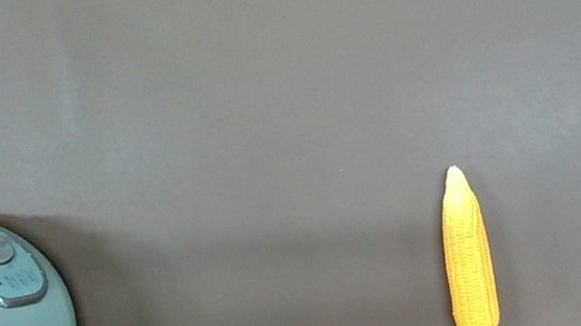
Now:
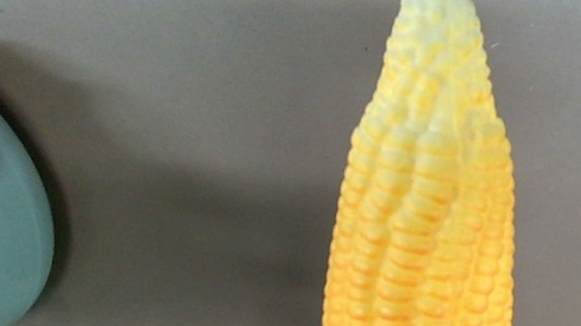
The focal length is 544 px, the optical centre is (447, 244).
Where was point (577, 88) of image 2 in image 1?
[391, 184]
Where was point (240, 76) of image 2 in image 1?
[200, 211]
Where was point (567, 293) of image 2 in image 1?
[418, 307]
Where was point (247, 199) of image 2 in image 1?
[208, 287]
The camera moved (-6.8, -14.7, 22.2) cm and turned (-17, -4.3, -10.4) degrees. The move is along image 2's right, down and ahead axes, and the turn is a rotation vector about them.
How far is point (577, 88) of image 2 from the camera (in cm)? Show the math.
Same point in image 1: (391, 184)
Lens distortion: small
Corrected for the turn = (391, 184) rotated by (17, 4.3, 10.4) degrees = (457, 5)
Parallax in x = 457 - 577 = -120 px
Pixels from centre = 457 - 447 = 10 px
Depth = (focal length * move right - pixels from centre * move ahead) / parallax = (544 * (-6.8) - 10 * 22.2) / (-120) = (-3699.2 - 222) / (-120) = -3921.2 / (-120) = 32.7 cm
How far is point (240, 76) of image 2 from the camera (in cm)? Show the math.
Same point in image 1: (200, 211)
Lens distortion: small
Corrected for the turn = (200, 211) rotated by (17, 4.3, 10.4) degrees = (256, 2)
Parallax in y = 2 - 76 = -74 px
Pixels from centre = 2 - 244 = -242 px
Depth = (focal length * move down - pixels from centre * move ahead) / parallax = (544 * (-14.7) - (-242) * 22.2) / (-74) = (-7996.8 - (-5372.4)) / (-74) = -2624.4 / (-74) = 35.5 cm
